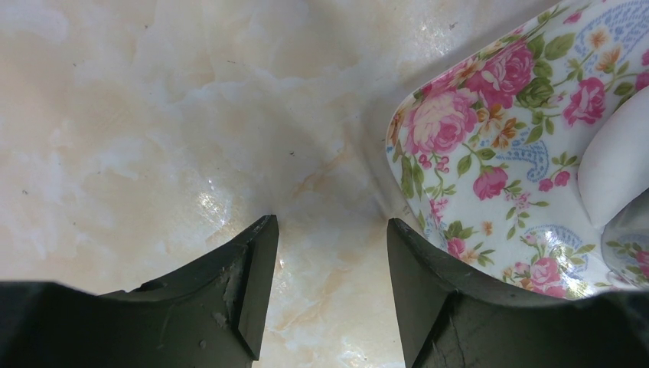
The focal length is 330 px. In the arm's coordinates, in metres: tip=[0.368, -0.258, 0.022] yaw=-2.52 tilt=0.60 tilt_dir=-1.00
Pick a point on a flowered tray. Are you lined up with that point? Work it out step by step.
Flowered tray: at (492, 130)
Spot straight below the gripper: (329, 223)
Error right in the image ~ 0.069 m
Error up in the image ~ 0.043 m
Image right, in the arm's axes = (cos(yaw), sin(yaw)) = (cos(-2.52), sin(-2.52)) = (-0.813, -0.582)
Image up, in the arm's axes = (-sin(yaw), cos(yaw)) = (0.582, -0.813)
Move = error right * image right + error up * image up = 0.069 * (-0.813, -0.582) + 0.043 * (0.582, -0.813) = (-0.031, -0.075) m
Goal = tip + move = (0.368, -0.258) + (-0.031, -0.075) = (0.337, -0.333) m
Distance to move = sqrt((-0.031)**2 + (-0.075)**2) = 0.081 m
Lined up (within 0.02 m)? 0.081 >= 0.02, so no
